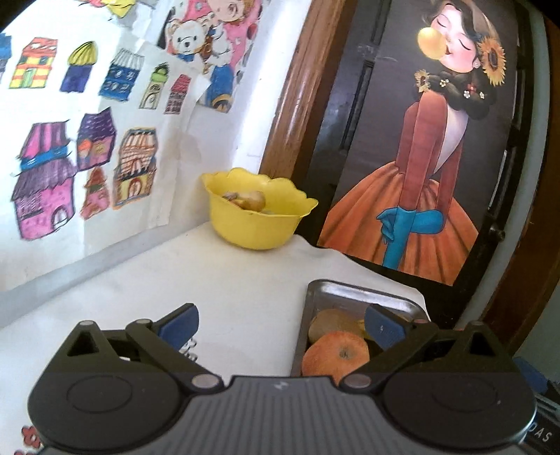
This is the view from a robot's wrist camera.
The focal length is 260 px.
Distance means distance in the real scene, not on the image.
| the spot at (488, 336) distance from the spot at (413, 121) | 842 mm. |
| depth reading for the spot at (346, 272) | 517 mm. |
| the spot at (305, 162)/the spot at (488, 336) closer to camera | The spot at (488, 336). |
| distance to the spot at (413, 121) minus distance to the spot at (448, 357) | 637 mm. |
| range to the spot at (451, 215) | 793 mm. |
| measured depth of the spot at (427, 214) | 800 mm. |
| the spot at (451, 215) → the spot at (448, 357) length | 936 mm. |
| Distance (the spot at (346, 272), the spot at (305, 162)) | 343 mm. |
